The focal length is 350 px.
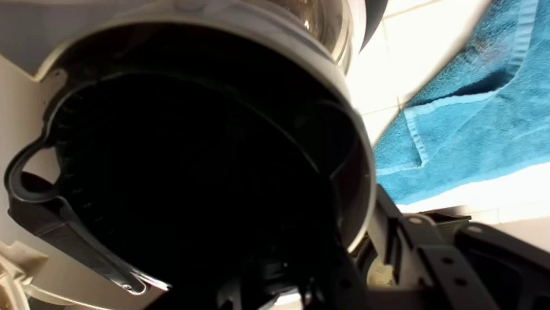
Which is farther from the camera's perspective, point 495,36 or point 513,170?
point 513,170

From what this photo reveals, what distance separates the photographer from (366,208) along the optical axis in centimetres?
13.9

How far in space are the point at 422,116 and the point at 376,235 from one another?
0.32 meters

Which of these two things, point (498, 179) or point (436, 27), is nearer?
point (436, 27)

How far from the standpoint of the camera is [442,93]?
409mm

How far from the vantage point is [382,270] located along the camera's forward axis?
513mm

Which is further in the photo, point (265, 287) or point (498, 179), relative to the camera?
point (498, 179)

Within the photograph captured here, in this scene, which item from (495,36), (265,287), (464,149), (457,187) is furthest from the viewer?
(457,187)

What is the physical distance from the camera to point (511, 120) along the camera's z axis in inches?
16.94

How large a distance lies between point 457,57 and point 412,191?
208 mm

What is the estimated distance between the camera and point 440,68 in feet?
1.35

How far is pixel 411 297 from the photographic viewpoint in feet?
0.30

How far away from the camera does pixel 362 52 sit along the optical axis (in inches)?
16.24

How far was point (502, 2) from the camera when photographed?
35.0 centimetres

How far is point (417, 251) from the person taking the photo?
0.10 meters

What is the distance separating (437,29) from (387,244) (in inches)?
13.00

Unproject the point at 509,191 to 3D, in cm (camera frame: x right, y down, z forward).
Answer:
(34.1, 5.3, 50.5)

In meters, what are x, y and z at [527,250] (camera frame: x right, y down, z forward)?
(0.078, 0.030, 0.107)

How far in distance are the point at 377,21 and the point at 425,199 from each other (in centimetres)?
28.8

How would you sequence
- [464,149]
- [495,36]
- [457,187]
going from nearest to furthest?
[495,36]
[464,149]
[457,187]

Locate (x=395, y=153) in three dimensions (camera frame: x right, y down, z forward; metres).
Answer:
(0.162, -0.002, 0.470)

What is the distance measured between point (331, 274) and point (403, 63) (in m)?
0.38

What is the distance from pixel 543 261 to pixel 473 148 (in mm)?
405
